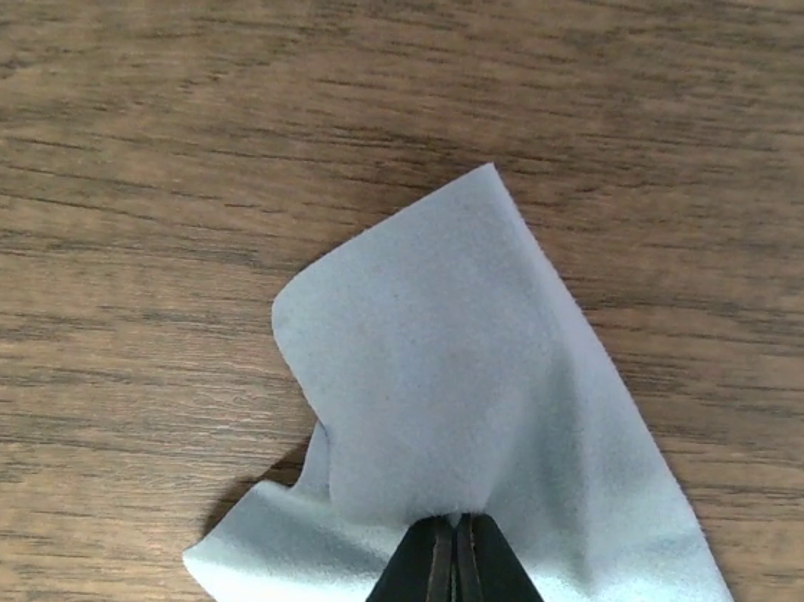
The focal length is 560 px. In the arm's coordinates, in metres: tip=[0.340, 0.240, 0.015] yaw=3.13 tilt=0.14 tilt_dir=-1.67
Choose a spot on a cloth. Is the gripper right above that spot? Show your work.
Cloth: pixel (463, 388)
Spot straight below the gripper: (452, 540)
Error right in the picture ≈ 0.002 m
Error up in the picture ≈ 0.029 m
Picture right, in the arm's axes = (cos(yaw), sin(yaw)) = (cos(3.13), sin(3.13)) = (-1.000, 0.012)
Picture up, in the arm's axes = (-sin(yaw), cos(yaw)) = (-0.012, -1.000)
Move = error right × picture right + error up × picture up = 0.002 × (-1.000, 0.012) + 0.029 × (-0.012, -1.000) = (-0.002, -0.029) m
Goal = tip + move = (0.340, 0.240) + (-0.002, -0.029) = (0.338, 0.211) m
Length of the move = √((-0.002)² + (-0.029)²) = 0.029 m
Lined up (within 0.02 m)? 0.029 ≥ 0.02, so no
